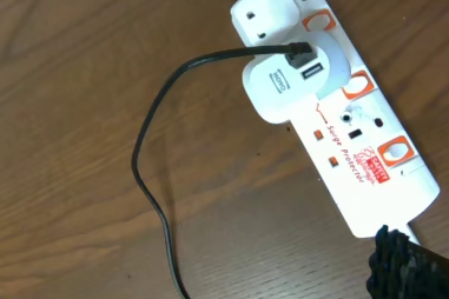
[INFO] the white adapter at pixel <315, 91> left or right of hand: right
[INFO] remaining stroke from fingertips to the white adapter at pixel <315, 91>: 18 cm
